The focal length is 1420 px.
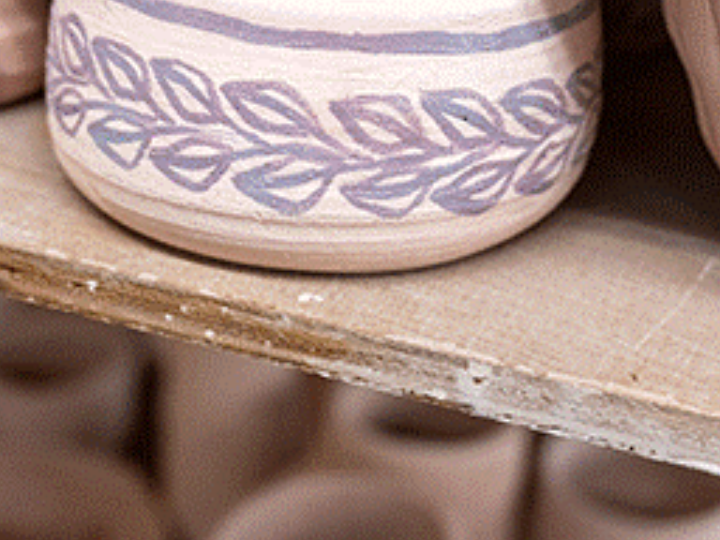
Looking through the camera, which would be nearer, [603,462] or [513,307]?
[513,307]

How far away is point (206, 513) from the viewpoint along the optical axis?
0.87 m

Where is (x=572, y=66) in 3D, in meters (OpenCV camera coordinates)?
(0.06, -0.06, 0.40)

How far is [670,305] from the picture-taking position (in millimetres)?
400

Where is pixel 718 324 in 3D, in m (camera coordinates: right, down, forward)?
(0.10, 0.02, 0.39)

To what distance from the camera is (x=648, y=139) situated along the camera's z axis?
0.49 meters

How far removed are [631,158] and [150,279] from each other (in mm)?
176

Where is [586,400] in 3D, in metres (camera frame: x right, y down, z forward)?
(0.06, 0.03, 0.37)

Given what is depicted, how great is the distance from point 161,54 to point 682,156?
0.19 m

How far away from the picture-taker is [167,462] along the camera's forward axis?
87 centimetres

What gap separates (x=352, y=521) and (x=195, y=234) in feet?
1.08

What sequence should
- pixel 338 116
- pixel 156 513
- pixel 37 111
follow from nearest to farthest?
pixel 338 116 < pixel 37 111 < pixel 156 513

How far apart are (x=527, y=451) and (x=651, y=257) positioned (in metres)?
0.39

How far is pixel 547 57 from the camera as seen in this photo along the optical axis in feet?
1.28

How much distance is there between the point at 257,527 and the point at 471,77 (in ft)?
1.16

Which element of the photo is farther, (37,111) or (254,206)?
(37,111)

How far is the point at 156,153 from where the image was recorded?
0.39 metres

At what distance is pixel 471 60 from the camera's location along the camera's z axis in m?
0.37

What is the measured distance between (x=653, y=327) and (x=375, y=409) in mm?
427

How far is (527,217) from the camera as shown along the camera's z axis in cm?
41

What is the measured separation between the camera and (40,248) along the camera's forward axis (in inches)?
16.2

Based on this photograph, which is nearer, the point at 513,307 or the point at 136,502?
the point at 513,307

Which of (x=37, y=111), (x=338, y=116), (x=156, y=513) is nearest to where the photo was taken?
(x=338, y=116)
